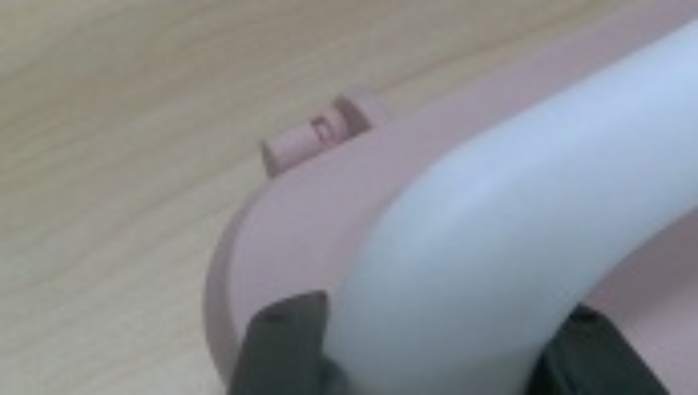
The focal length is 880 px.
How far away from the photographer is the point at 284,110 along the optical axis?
1.012ft

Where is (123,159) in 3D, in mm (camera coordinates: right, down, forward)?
(-75, -12, 294)

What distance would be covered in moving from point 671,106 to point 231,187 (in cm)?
20.7

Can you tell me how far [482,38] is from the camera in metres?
0.331

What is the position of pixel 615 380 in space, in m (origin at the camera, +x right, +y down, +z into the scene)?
(0.027, 0.018, 0.086)

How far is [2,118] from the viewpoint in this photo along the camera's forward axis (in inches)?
11.50

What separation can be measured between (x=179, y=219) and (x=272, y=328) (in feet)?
0.626

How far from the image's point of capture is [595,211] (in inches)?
3.87

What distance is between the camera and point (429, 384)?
9.4 cm

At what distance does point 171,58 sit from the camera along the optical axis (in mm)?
309

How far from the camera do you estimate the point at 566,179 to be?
3.80 inches

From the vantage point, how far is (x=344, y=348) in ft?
0.314

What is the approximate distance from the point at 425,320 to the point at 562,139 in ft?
0.083

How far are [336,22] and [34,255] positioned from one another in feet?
0.437

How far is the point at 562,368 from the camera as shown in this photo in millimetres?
90

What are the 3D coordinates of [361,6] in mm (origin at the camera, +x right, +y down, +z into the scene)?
(4, -68, 327)

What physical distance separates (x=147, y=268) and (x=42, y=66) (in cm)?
7.9
